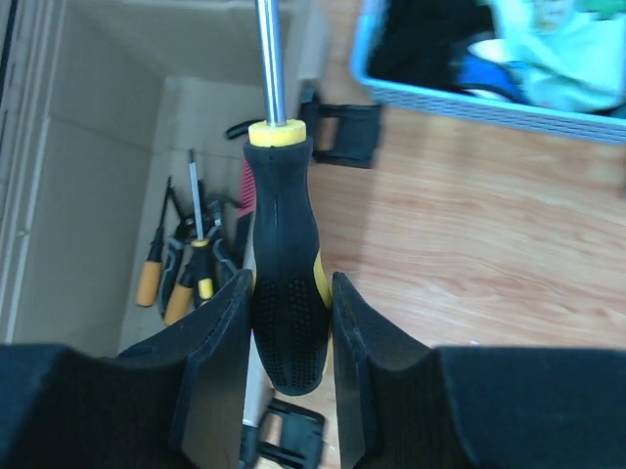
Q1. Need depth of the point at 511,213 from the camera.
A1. 411 mm

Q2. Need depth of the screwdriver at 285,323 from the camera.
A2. 128 mm

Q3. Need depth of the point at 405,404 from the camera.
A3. 49 mm

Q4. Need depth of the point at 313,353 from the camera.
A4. 136 mm

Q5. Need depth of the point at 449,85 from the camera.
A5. 346 mm

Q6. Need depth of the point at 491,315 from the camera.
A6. 413 mm

